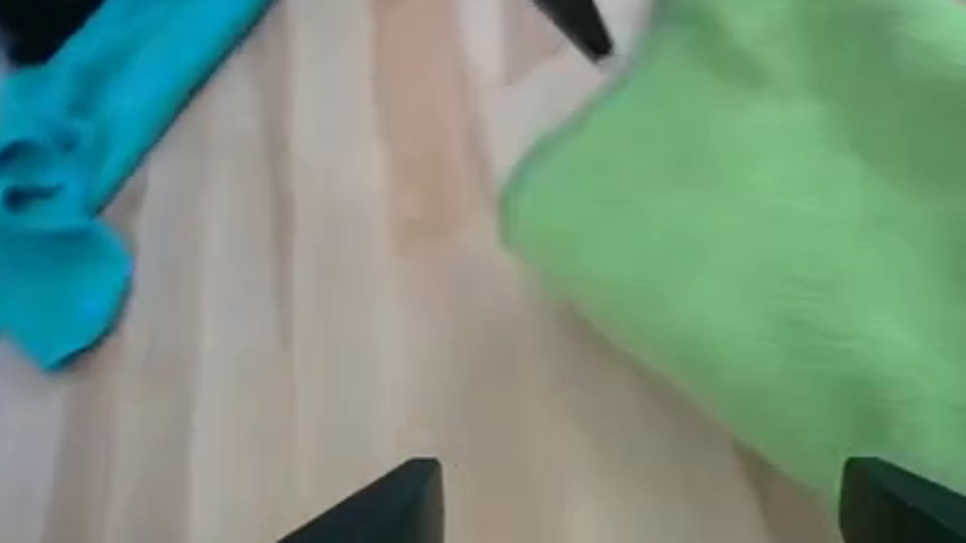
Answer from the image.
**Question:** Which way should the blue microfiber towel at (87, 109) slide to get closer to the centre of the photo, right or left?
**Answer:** right

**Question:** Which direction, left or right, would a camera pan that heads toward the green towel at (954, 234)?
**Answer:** right

